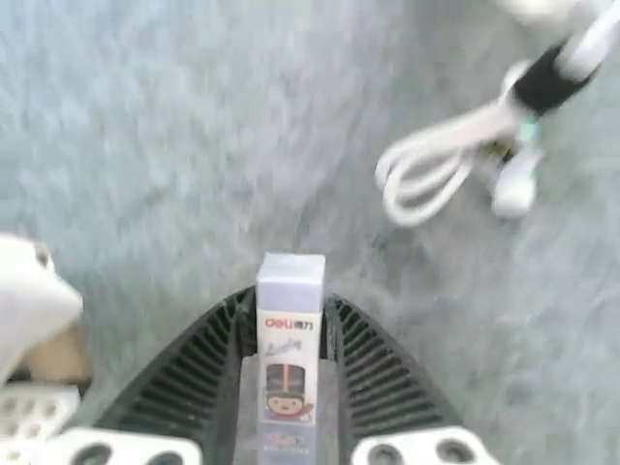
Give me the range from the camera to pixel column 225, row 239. 9.2 in
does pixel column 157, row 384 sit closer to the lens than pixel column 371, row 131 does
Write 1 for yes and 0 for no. 1
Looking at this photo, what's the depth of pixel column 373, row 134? 10.0 in
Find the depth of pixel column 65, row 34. 9.6 in
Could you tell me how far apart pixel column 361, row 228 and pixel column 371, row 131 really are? 2.3 in
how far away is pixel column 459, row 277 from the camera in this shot 9.4 in
